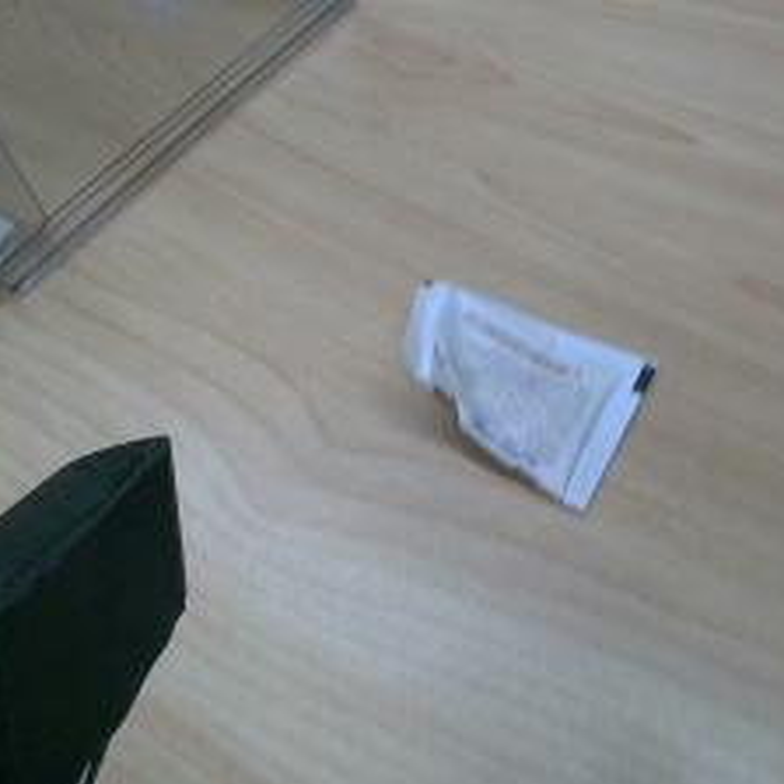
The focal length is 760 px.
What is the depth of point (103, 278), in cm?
23.6
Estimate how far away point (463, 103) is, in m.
0.274
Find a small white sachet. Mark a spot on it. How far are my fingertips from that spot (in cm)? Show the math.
Where the fingertips would meet: pixel (506, 463), depth ≈ 11.2 cm
Small white sachet: pixel (519, 386), depth ≈ 19.9 cm
Forward = object depth − fingertip depth = 19.9 − 11.2 = 8.7 cm
Right of the fingertips ≈ 1.0 cm
Down from the fingertips ≈ -1.5 cm
Total distance = √(forward² + right² + down²) = √(8.7² + 1.0² + (-1.5)²) = 8.9 cm
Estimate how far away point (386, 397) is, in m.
0.207
